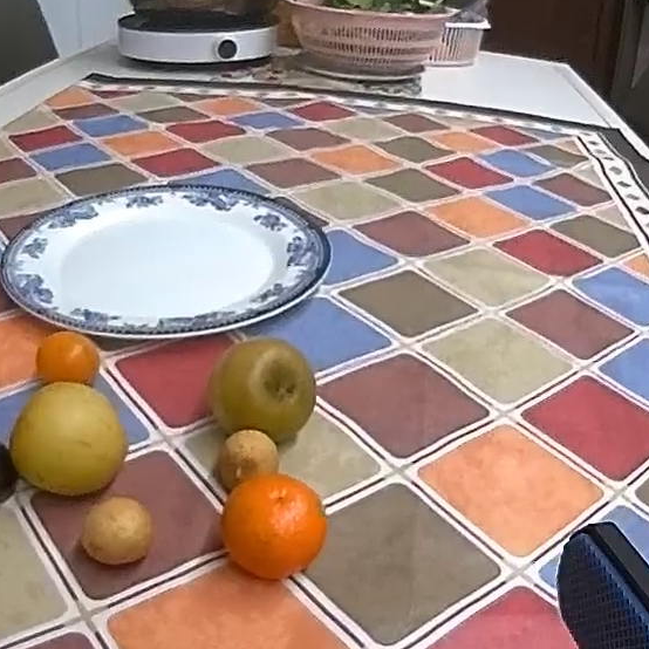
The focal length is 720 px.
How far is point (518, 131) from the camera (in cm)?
80.1
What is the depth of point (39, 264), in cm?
46.1
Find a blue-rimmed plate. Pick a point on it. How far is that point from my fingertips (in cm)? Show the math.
Where the fingertips would meet: pixel (267, 511), depth ~ 12.9 cm
Blue-rimmed plate: pixel (169, 259), depth ~ 48.3 cm
Forward = object depth - fingertip depth = 48.3 - 12.9 = 35.4 cm
Right of the fingertips ~ -6.3 cm
Down from the fingertips ~ -7.2 cm
Total distance = sqrt(forward**2 + right**2 + down**2) = sqrt(35.4**2 + (-6.3)**2 + (-7.2)**2) = 36.7 cm
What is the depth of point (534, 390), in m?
0.37
